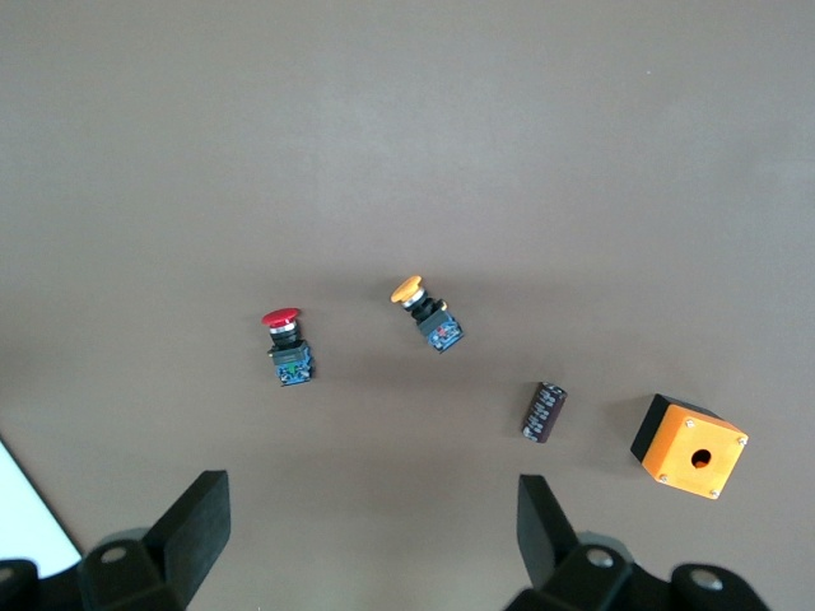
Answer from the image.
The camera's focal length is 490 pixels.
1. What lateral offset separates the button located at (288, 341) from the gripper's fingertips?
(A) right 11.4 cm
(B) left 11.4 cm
B
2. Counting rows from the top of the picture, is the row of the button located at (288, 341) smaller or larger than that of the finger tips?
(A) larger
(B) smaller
B
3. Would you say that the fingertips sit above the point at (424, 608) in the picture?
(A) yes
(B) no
A
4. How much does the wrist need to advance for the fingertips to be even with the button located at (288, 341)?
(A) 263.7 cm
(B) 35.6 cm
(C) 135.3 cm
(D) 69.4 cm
B
